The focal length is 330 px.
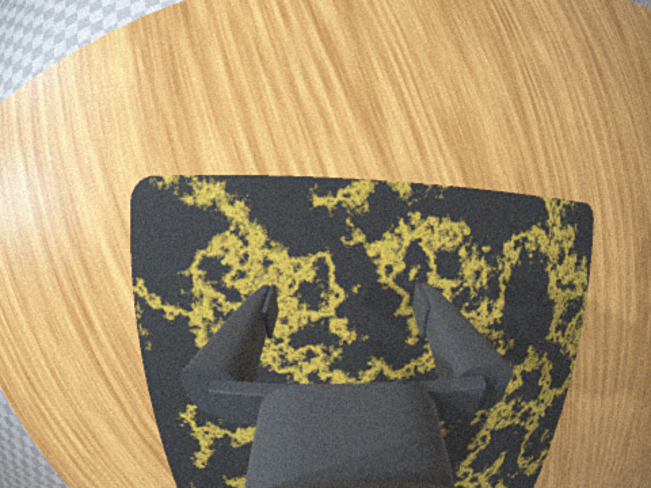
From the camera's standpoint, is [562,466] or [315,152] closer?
[315,152]

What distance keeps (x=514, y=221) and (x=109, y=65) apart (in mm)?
346

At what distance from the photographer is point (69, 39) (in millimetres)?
790

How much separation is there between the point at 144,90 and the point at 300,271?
171 millimetres

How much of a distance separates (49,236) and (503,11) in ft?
1.441

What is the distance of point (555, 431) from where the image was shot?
287 millimetres

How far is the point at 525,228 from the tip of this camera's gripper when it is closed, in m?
0.183

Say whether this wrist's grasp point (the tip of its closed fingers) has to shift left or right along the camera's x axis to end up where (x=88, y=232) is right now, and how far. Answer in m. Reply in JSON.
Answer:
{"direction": "left", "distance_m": 0.180}

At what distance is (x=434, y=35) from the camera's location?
0.220m

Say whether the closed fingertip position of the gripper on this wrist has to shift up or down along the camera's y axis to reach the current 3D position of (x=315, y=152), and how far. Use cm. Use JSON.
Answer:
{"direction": "up", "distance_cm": 8.9}

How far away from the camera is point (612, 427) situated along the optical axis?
1.050 feet

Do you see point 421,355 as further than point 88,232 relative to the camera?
Yes

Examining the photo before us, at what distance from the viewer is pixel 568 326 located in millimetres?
266

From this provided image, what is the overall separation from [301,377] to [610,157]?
0.397 m

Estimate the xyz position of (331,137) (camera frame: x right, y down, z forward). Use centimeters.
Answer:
(0.3, -7.2, 21.6)

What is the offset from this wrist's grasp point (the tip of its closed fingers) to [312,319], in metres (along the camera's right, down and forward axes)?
(-0.019, 0.024, 0.054)

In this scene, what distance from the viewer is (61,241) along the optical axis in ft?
0.623

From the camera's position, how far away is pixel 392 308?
23.0cm

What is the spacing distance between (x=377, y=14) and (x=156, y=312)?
0.275 meters

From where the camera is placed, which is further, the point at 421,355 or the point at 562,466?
the point at 562,466

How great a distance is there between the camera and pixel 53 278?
0.624 feet

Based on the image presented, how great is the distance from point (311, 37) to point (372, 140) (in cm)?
9.1

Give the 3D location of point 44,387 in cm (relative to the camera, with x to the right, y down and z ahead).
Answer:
(-24.7, 12.1, 19.2)

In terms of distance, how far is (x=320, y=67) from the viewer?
0.688 feet

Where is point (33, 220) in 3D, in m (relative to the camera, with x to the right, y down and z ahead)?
(-0.227, -0.018, 0.184)
